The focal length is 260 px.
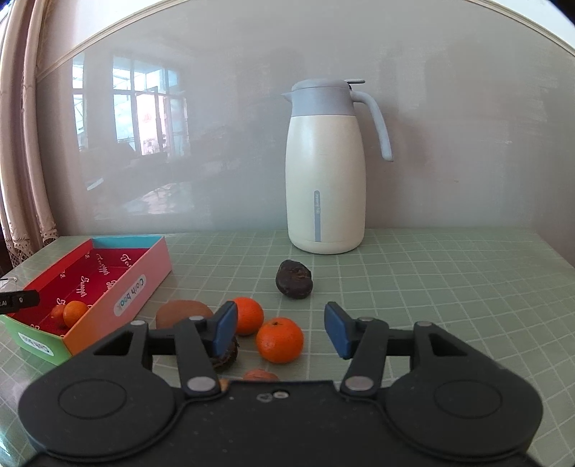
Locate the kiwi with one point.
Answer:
(182, 313)

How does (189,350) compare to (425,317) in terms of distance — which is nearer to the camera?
(189,350)

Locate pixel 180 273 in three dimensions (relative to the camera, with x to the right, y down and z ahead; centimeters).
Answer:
(-15.7, 4.4, 39.1)

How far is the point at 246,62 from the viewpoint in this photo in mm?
428

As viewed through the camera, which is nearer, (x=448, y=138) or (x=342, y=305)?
(x=342, y=305)

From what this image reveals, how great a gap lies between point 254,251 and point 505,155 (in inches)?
22.54

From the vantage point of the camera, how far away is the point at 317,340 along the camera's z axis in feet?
0.833

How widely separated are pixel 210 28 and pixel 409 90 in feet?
1.358

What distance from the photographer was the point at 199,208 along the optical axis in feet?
1.841

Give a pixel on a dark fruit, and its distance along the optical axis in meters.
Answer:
[294,279], 0.317 meters

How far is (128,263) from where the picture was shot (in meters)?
0.405

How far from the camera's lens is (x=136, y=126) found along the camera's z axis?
50.5cm

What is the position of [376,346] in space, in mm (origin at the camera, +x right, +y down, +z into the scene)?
(29, 31, 74)

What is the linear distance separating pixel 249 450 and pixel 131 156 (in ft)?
2.143

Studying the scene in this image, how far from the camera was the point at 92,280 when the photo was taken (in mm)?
368

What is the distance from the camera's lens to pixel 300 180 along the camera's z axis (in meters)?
0.388

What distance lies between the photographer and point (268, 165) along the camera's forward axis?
50.6cm

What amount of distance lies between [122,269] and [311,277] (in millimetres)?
316

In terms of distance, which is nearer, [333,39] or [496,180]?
[333,39]

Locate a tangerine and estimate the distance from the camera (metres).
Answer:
(279, 340), 0.217 metres
